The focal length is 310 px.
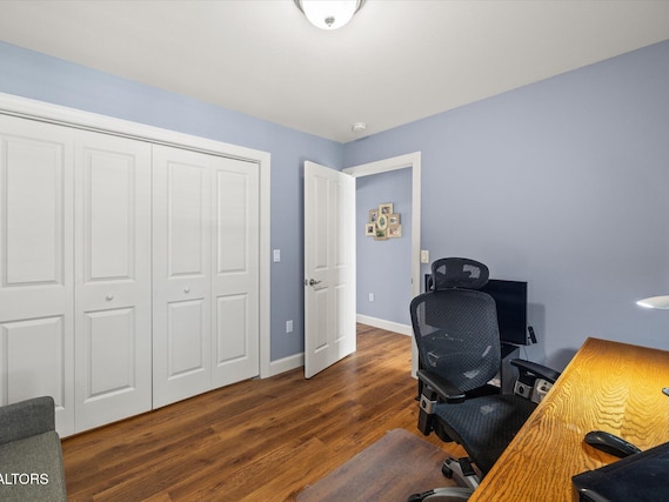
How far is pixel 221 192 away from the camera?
2650mm

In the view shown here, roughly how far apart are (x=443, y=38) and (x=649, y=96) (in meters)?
1.31

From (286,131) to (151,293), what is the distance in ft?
6.45

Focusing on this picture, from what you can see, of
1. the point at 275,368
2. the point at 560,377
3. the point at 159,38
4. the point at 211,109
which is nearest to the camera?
the point at 560,377

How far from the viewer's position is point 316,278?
10.1 feet

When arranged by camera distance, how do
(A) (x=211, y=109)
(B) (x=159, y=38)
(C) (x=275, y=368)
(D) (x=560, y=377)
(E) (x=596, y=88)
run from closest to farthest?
(D) (x=560, y=377) → (B) (x=159, y=38) → (E) (x=596, y=88) → (A) (x=211, y=109) → (C) (x=275, y=368)

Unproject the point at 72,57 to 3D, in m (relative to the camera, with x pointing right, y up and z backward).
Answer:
(-1.67, 1.23, -1.87)

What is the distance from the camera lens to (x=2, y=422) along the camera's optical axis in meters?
1.30

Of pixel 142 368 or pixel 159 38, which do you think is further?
pixel 142 368

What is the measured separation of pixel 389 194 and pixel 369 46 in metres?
2.82

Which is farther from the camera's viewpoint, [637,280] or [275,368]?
[275,368]

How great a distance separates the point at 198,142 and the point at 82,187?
2.88ft

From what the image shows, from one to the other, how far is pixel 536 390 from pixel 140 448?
2.32m

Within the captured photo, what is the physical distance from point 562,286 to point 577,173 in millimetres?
784

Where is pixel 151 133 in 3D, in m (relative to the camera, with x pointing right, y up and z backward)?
(-1.38, 0.88, -2.22)

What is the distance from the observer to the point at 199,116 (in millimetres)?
2498

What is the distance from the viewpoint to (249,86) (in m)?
2.29

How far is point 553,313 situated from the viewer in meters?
2.31

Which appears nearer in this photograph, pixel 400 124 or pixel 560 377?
pixel 560 377

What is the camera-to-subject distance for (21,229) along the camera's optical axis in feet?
5.79

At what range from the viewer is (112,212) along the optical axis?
2.09 meters

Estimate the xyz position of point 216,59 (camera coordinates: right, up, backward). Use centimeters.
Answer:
(-76, 124, -195)

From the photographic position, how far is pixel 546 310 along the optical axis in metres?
2.34
